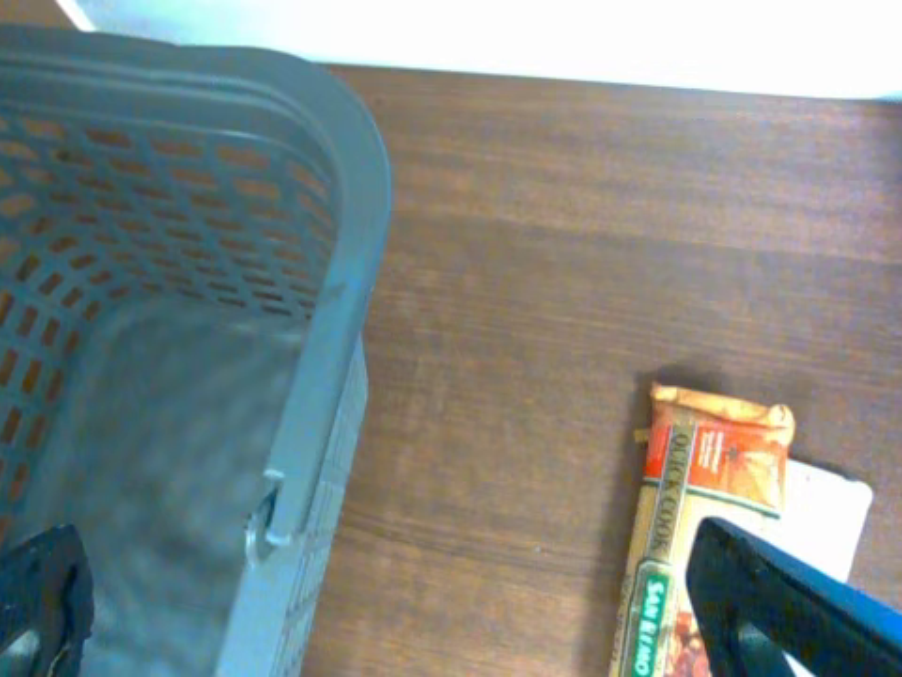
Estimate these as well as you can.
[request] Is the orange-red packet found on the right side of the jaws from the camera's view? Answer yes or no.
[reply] yes
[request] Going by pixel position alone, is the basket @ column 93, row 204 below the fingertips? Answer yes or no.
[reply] No.
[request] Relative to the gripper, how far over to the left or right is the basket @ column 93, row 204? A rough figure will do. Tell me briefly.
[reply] About 7 inches to the left, I think.
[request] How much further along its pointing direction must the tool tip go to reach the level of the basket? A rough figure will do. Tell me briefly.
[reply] 11 inches ahead.
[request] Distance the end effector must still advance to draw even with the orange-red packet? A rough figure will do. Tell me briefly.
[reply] 10 inches forward.
